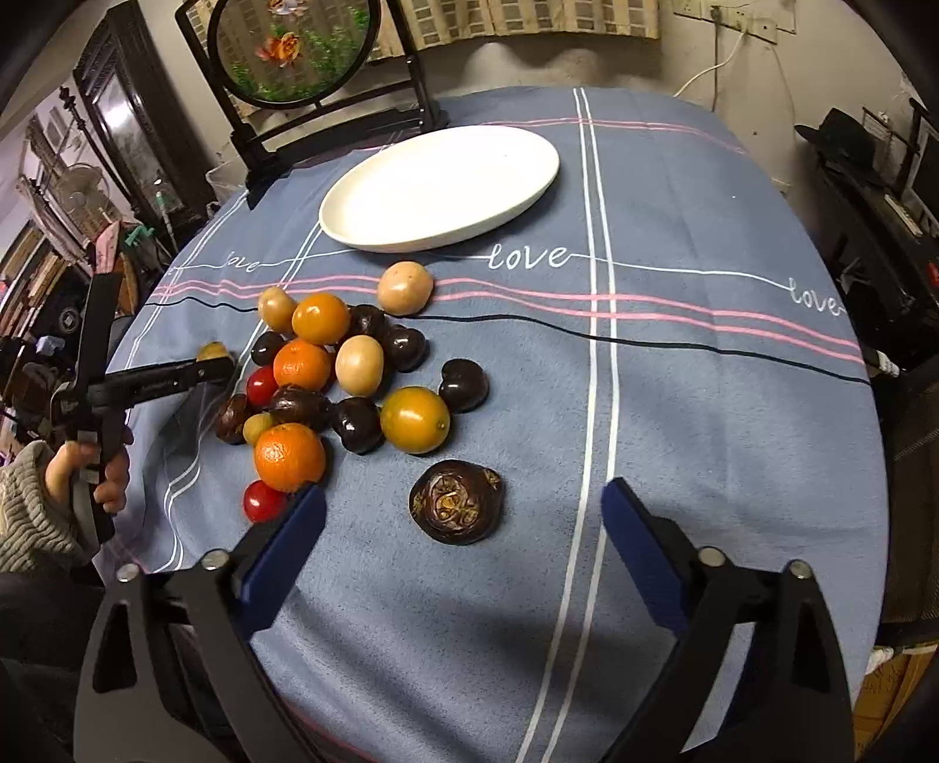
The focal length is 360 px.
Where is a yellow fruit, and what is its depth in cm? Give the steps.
Pixel: (415, 417)
Edge pixels: (380, 420), (450, 420)
Span in pixels = 450 - 380 = 70 px
Actual span ~ 3.9 cm
Distance from the camera = focal length * actual span / span in pixels = 360 * 3.9 / 70 = 20.1 cm
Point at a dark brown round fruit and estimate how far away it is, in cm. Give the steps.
Pixel: (405, 345)
Edge pixels: (398, 324), (413, 369)
Span in pixels = sqrt((413 - 398)**2 + (369 - 324)**2) = 47 px
Actual span ~ 3.2 cm
Distance from the camera = focal length * actual span / span in pixels = 360 * 3.2 / 47 = 24.5 cm
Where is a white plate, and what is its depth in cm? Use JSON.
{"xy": [445, 186], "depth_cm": 35.2}
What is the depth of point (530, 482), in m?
0.185
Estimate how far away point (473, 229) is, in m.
0.264
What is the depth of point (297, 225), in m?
0.397
